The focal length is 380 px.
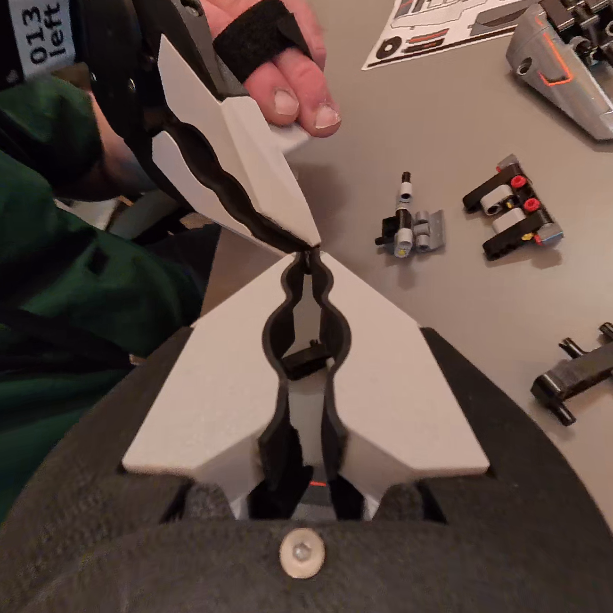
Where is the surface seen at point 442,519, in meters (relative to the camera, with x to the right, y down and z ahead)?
(0.021, 0.032, 0.059)

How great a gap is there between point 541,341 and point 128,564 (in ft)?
0.54

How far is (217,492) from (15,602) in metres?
0.03

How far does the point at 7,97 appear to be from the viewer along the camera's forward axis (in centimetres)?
29.8

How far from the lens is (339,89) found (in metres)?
0.33

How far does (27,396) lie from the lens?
8.62 inches

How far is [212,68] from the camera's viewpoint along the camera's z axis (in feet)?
0.46

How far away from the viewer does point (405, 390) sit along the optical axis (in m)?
0.08

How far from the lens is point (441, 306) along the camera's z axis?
19.1 cm

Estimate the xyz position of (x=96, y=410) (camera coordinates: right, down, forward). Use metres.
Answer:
(-0.040, 0.020, 0.074)

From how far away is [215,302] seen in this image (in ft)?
0.96

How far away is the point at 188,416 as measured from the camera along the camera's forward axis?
2.86 inches

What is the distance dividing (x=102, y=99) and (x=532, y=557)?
24.7cm

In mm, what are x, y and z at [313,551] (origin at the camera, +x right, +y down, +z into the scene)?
(1, 33, 54)

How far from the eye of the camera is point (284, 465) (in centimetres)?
19.5
